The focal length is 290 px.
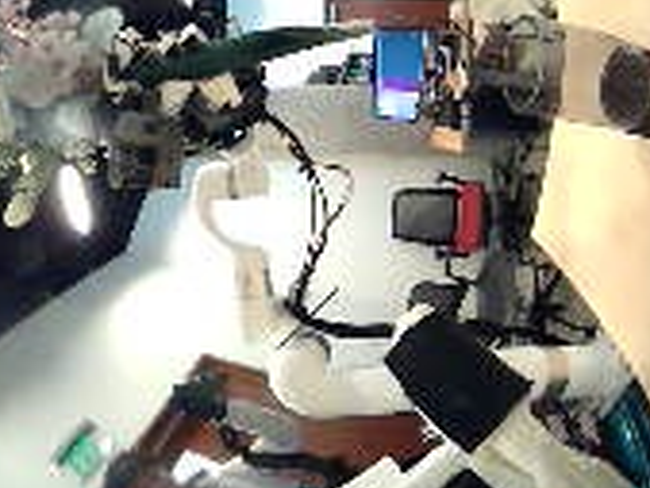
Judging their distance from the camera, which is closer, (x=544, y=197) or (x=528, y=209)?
(x=544, y=197)

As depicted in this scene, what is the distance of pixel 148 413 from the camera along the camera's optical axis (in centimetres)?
135.5

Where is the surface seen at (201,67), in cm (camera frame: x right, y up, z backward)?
(-11.8, 16.4, -22.7)

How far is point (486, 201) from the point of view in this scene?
1764mm

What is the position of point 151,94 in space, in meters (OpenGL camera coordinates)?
(-0.179, 0.148, -0.241)

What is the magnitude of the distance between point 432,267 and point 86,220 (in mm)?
2842

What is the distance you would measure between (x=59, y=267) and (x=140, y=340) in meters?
1.132

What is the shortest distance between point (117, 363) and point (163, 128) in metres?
1.988

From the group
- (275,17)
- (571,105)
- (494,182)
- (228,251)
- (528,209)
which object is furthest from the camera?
(275,17)

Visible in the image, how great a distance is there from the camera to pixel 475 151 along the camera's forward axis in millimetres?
2405

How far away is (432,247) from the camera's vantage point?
2.311 m

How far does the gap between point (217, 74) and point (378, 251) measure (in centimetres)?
217.3

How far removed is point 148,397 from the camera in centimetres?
143.4

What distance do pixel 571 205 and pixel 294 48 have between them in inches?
24.45

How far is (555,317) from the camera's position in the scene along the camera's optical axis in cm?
135.6

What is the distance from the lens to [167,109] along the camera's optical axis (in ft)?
0.785

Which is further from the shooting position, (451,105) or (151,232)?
(151,232)

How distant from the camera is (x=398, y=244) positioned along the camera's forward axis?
7.701ft

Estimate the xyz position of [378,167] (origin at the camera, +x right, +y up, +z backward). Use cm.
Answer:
(50.3, 69.8, -258.8)

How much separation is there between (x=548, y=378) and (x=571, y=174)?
1.335ft

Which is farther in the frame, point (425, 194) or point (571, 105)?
point (425, 194)

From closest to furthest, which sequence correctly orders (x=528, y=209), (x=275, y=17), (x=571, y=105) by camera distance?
(x=571, y=105), (x=528, y=209), (x=275, y=17)

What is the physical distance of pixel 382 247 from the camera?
2343mm
